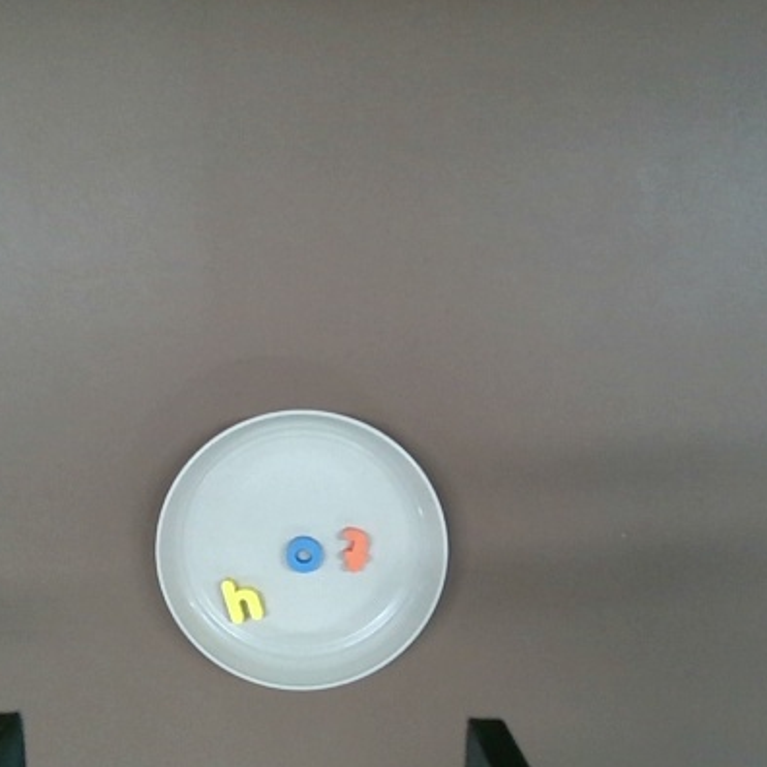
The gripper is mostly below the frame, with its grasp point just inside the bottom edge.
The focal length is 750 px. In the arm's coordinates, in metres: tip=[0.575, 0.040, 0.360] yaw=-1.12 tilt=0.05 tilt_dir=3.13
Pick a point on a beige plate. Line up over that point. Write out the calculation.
Beige plate: pixel (297, 469)
Where the gripper would land: (292, 463)
Offset right in the image ≈ 0.004 m
Offset up in the image ≈ -0.004 m
Image right, in the arm's axes = (cos(yaw), sin(yaw)) = (cos(-1.12), sin(-1.12)) = (0.436, -0.900)
Image up, in the arm's axes = (-sin(yaw), cos(yaw)) = (0.900, 0.436)
Move = offset right × image right + offset up × image up = 0.004 × (0.436, -0.900) + (-0.004) × (0.900, 0.436) = (-0.002, -0.005) m
Target = tip + move = (0.575, 0.040) + (-0.002, -0.005) = (0.573, 0.035) m
Distance to move = √((-0.002)² + (-0.005)²) = 0.005 m
Already lined up (within 0.02 m)? 0.005 < 0.02, so yes
